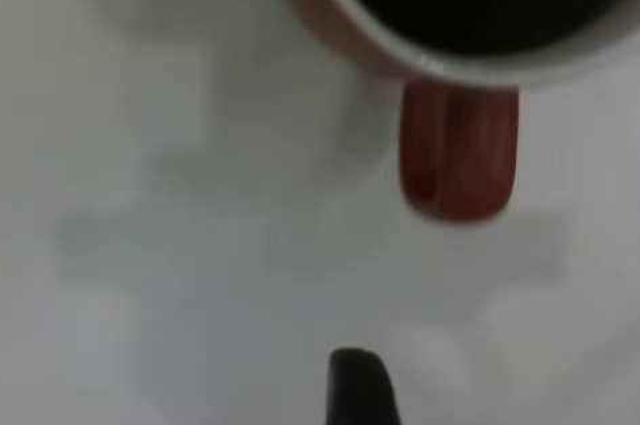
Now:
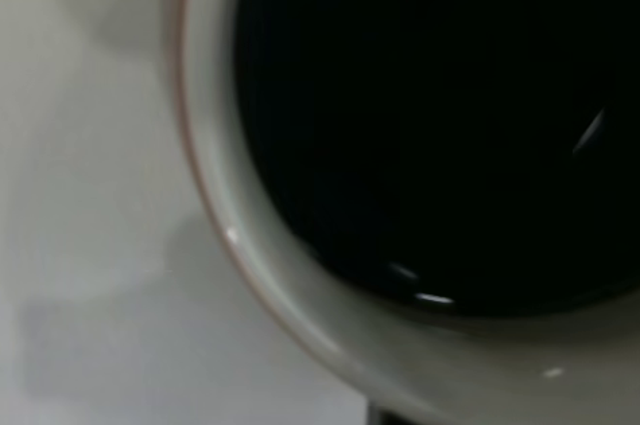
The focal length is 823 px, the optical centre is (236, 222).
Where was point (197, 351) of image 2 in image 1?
[257, 174]
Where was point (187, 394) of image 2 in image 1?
[250, 208]
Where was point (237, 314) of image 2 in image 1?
[288, 145]
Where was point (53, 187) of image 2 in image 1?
[156, 47]
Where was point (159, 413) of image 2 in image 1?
[228, 223]
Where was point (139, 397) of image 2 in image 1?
[214, 210]
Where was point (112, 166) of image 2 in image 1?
[199, 30]
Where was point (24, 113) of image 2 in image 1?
out of view
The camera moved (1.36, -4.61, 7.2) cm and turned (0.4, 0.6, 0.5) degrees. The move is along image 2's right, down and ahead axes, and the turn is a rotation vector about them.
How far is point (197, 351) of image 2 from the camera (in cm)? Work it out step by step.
Same point in image 1: (257, 174)
Lens distortion: small
With the camera's turn undone = (257, 174) rotated by (-0.4, -0.6, -0.5) degrees = (248, 180)
Parallax in y = 180 - 351 = -171 px
Pixels from centre = 180 - 222 = -42 px
Depth = (focal length * move down - pixels from centre * move ahead) / parallax = (823 * (-4.61) - (-42) * 7.2) / (-171) = (-3794.03 - (-302.4)) / (-171) = -3491.63 / (-171) = 20.4 cm
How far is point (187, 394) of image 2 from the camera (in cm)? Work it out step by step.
Same point in image 1: (250, 208)
Lens distortion: small
With the camera's turn undone = (250, 208) rotated by (-0.4, -0.6, -0.5) degrees = (241, 214)
Parallax in y = 214 - 394 = -180 px
Pixels from centre = 214 - 222 = -8 px
Depth = (focal length * move down - pixels from centre * move ahead) / parallax = (823 * (-4.61) - (-8) * 7.2) / (-180) = (-3794.03 - (-57.6)) / (-180) = -3736.43 / (-180) = 20.8 cm
